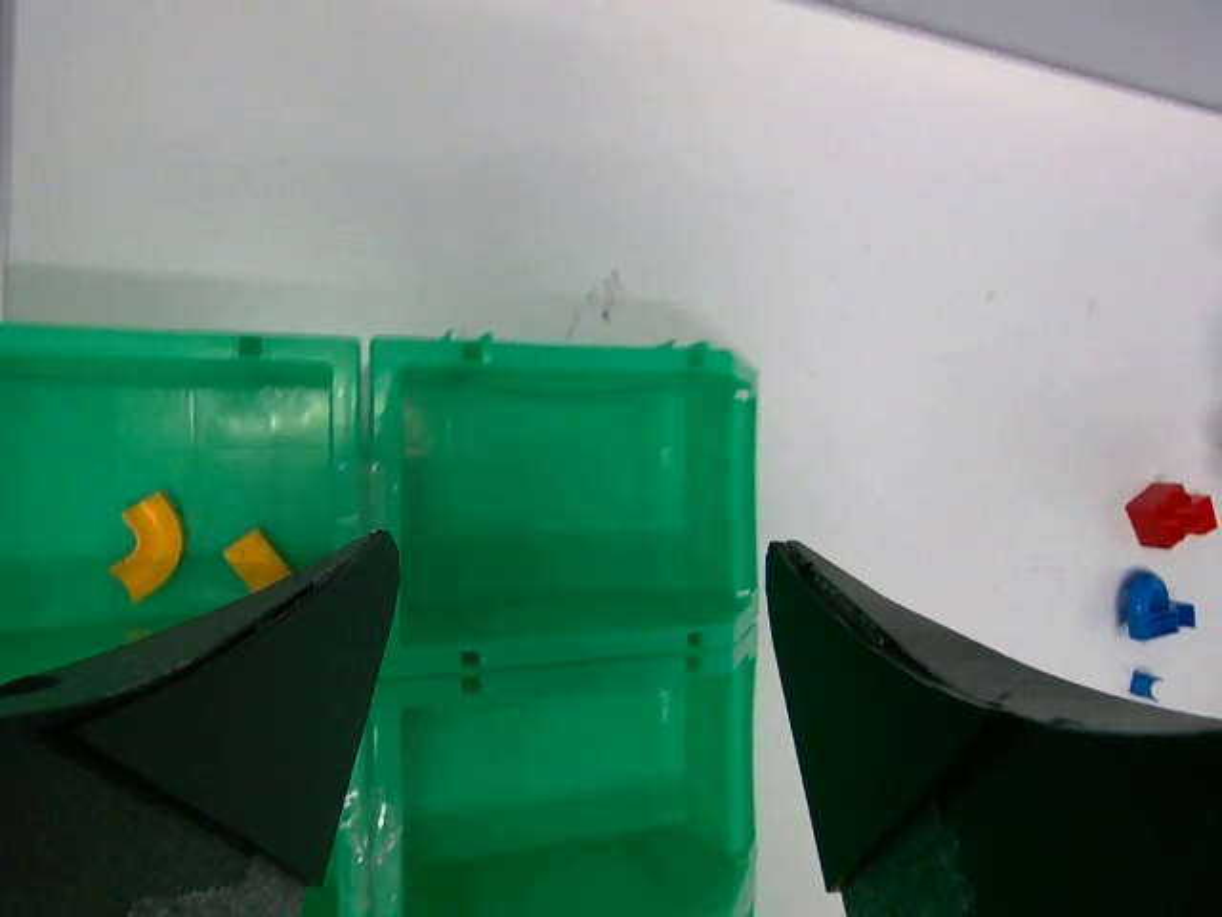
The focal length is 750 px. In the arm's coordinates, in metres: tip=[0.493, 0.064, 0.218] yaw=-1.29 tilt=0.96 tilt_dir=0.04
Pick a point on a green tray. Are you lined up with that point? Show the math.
Green tray: at (566, 488)
Going straight down, the gripper lands at: (459, 516)
Gap right in the image: about 0.050 m
Gap up in the image: about 0.014 m
Image right, in the arm's axes = (cos(yaw), sin(yaw)) = (cos(-1.29), sin(-1.29)) = (0.277, -0.961)
Image up, in the arm's axes = (-sin(yaw), cos(yaw)) = (0.961, 0.277)
Move = gap right * image right + gap up * image up = 0.050 * (0.277, -0.961) + 0.014 * (0.961, 0.277) = (0.027, -0.044) m
Target = tip + move = (0.493, 0.064) + (0.027, -0.044) = (0.520, 0.020) m
Length of the move = sqrt(0.027^2 + (-0.044)^2) = 0.052 m
Lined up (within 0.02 m)? 0.052 >= 0.02, so no
